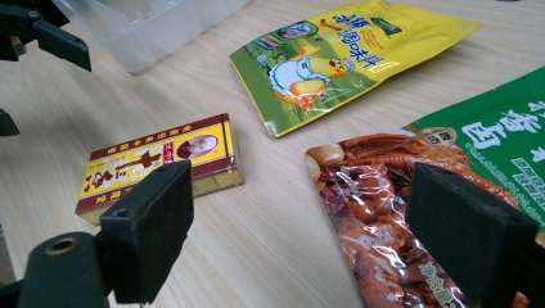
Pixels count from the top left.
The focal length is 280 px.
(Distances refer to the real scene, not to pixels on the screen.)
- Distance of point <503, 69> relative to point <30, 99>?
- around 51.9 cm
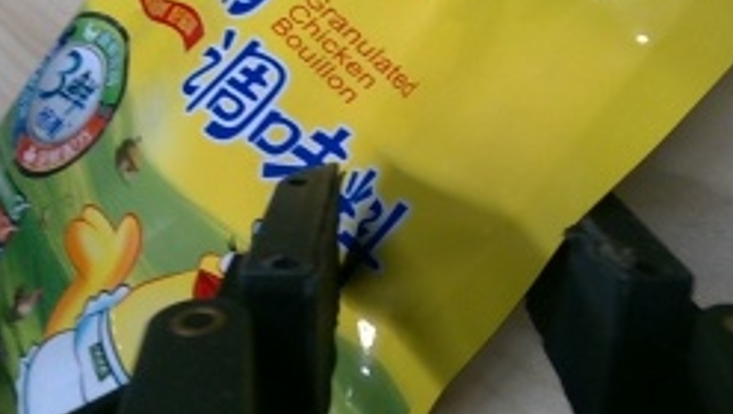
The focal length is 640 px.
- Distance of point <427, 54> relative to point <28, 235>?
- around 10.8 cm
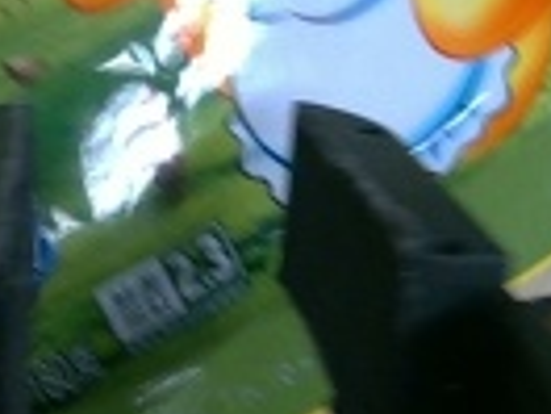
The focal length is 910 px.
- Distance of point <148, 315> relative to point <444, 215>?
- around 4.0 cm
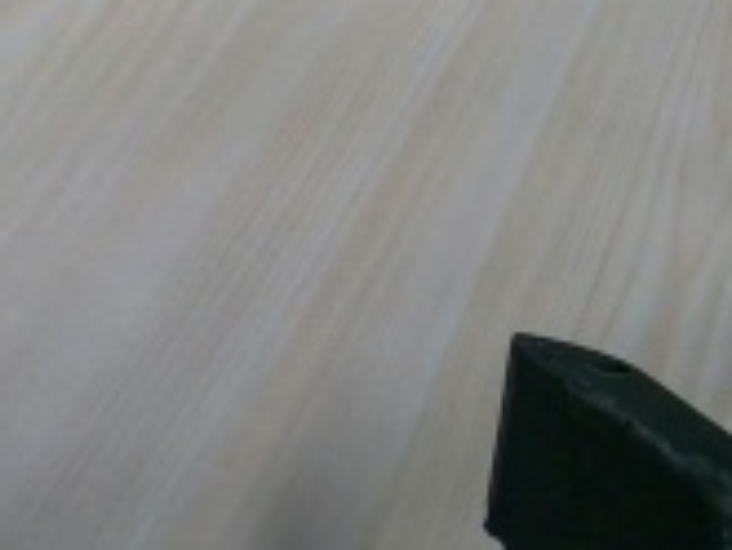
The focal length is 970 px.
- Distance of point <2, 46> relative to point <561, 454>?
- around 19.2 cm
